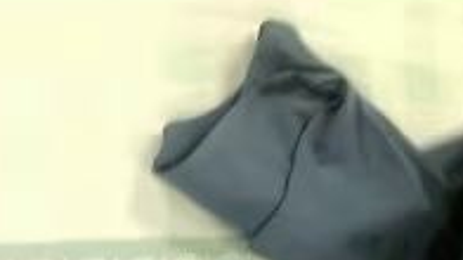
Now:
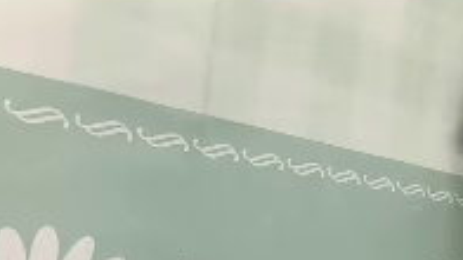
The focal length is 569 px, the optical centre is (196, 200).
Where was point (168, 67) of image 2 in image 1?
[130, 210]
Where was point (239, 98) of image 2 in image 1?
[195, 219]
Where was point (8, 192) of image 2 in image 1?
out of view
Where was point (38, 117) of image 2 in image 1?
out of view
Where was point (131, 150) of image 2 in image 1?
out of view
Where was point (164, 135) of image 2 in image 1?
out of view
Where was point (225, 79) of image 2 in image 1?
[180, 207]
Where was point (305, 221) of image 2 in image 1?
out of view
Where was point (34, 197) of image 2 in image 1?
out of view
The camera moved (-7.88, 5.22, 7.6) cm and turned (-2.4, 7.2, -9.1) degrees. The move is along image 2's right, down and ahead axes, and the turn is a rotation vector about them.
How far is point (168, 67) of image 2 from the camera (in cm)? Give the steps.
In image 1: (130, 210)
Lens distortion: small
Without the rotation = (130, 210) rotated by (2.4, -7.2, 9.1) degrees = (57, 170)
Shift in x = 57 - 168 = -111 px
Pixels from centre = 57 - 196 = -139 px
Depth = (focal length · move right - pixels from centre · move ahead) / shift = (569 · (-7.88) - (-139) · 7.6) / (-111) = (-4483.72 - (-1056.4)) / (-111) = -3427.32 / (-111) = 30.9 cm
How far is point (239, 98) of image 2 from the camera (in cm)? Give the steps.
In image 1: (195, 219)
Lens distortion: small
Without the rotation = (195, 219) rotated by (2.4, -7.2, 9.1) degrees = (122, 189)
Shift in x = 122 - 239 = -117 px
Pixels from centre = 122 - 196 = -74 px
Depth = (focal length · move right - pixels from centre · move ahead) / shift = (569 · (-7.88) - (-74) · 7.6) / (-117) = (-4483.72 - (-562.4)) / (-117) = -3921.32 / (-117) = 33.5 cm
